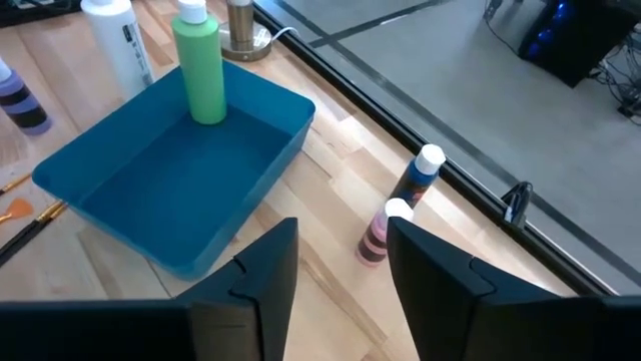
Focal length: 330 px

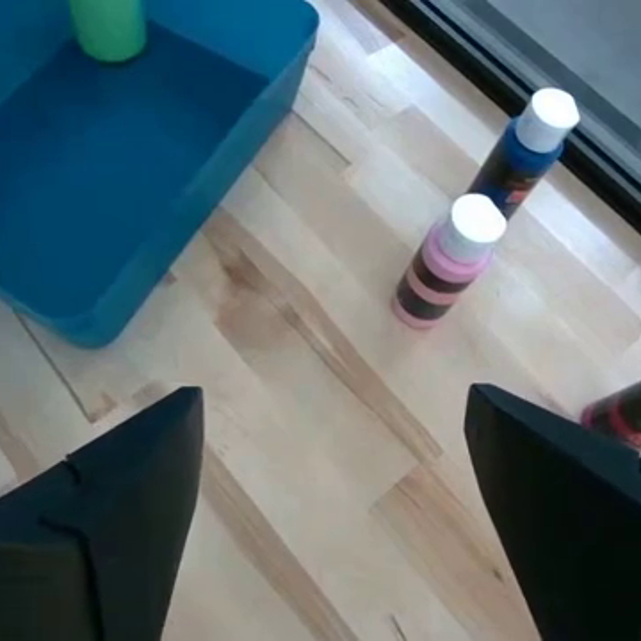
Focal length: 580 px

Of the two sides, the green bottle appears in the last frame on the left.
